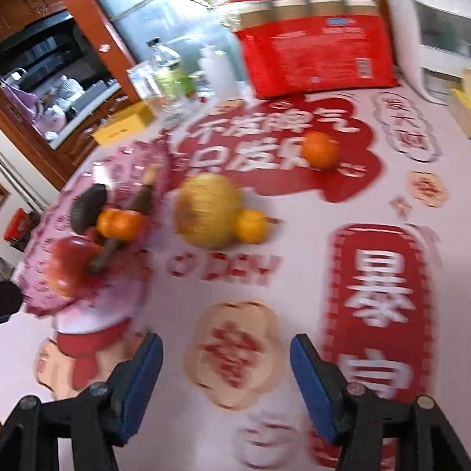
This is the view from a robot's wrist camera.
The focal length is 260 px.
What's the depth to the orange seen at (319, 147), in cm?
about 24.0 centimetres
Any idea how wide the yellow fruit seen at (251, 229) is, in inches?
about 1.2 inches
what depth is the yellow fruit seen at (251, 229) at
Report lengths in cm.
about 22.8 centimetres
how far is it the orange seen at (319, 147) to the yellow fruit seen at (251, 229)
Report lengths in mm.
about 123 millimetres
